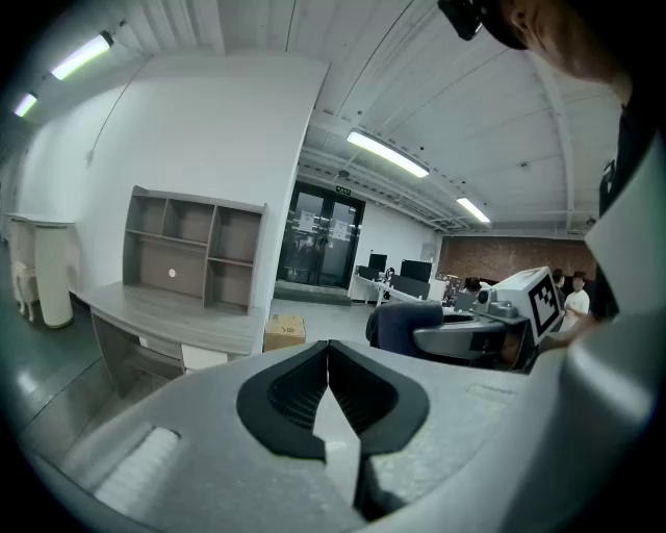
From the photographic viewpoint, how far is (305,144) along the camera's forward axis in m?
2.310

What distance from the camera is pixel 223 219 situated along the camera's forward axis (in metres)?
0.801

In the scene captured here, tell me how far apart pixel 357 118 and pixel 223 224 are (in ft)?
6.859

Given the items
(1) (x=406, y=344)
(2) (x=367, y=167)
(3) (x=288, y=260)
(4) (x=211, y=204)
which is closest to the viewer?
(1) (x=406, y=344)

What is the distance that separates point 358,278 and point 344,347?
4.069 metres

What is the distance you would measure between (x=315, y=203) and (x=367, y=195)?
1.271 metres

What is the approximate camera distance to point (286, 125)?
2.760ft

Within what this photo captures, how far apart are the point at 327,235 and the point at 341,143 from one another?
2.073 m

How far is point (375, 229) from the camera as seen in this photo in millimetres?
4134

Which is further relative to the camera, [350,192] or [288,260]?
[288,260]

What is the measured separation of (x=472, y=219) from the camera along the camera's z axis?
10.825ft

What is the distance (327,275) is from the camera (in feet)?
12.728

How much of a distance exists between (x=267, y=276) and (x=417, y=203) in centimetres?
409.9

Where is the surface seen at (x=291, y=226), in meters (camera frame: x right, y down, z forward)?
(-0.885, -0.867, 3.521)

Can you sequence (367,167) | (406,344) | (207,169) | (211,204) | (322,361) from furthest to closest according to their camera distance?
(367,167) > (207,169) > (211,204) > (406,344) > (322,361)

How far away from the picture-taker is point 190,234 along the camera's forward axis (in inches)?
29.59

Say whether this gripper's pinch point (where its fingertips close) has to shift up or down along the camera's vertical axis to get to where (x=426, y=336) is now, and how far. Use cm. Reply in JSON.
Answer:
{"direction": "down", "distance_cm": 2.2}

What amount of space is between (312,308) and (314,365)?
125.26 inches

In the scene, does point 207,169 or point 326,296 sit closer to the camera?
point 207,169

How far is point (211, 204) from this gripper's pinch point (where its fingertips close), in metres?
0.906

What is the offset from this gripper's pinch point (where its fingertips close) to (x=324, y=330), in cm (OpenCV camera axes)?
(-10.2, 97.3, 219.4)

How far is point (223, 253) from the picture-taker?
82.8 centimetres

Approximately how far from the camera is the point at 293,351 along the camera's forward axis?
0.089 metres

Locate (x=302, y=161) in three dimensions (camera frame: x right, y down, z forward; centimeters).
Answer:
(-57.4, -210.1, 287.9)

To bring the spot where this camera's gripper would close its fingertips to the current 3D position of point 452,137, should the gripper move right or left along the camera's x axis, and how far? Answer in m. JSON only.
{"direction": "right", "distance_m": 1.569}

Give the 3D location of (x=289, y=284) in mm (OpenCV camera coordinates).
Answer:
(-919, 475, 3490)

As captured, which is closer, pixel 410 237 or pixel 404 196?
pixel 404 196
